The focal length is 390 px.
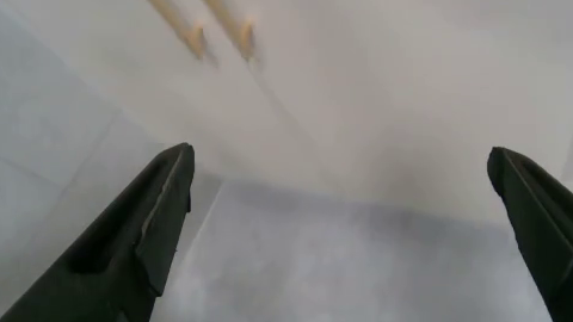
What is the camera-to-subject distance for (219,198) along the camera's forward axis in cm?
109.9

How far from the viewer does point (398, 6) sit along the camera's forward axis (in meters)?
0.349

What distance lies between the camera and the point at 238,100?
2.023ft

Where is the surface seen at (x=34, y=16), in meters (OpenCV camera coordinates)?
(-0.388, -0.224, 0.639)

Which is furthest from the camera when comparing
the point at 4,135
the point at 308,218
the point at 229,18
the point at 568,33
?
the point at 308,218

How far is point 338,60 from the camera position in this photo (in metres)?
0.444

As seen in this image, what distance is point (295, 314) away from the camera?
858 millimetres

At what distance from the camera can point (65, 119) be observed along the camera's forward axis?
754 millimetres

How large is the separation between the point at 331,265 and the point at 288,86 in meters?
0.490

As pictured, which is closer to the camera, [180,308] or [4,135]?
[4,135]

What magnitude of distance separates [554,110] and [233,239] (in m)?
0.813

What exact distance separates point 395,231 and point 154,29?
61.3cm

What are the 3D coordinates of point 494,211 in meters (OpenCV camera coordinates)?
(0.342, 0.083, 0.619)

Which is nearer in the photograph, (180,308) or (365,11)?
(365,11)

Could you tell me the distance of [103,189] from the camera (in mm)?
841

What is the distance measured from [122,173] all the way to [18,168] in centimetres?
18.7

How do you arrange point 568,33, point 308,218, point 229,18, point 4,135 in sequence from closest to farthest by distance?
1. point 568,33
2. point 229,18
3. point 4,135
4. point 308,218

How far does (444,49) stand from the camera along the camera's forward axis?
1.215ft

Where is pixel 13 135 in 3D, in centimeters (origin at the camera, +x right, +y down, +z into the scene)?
(-46.0, -4.3, 70.1)

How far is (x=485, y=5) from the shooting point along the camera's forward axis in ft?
1.027

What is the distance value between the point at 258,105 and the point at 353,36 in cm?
23.6

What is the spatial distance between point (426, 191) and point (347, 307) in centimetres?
32.3

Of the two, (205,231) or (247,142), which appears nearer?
(247,142)
